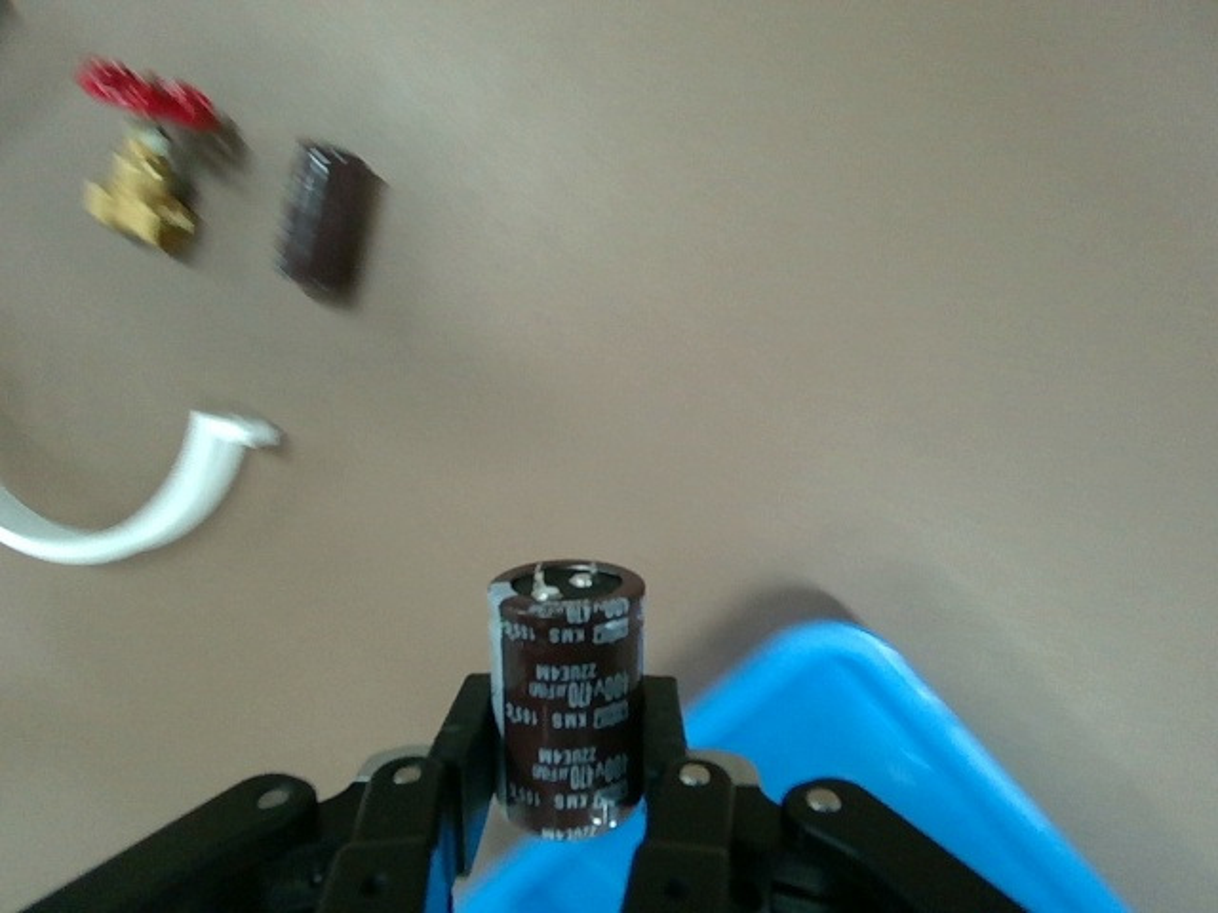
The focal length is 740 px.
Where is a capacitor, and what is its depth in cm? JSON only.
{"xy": [566, 695], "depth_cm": 13.1}
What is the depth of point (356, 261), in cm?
35.3
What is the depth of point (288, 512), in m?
0.37
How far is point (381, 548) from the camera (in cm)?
36.8
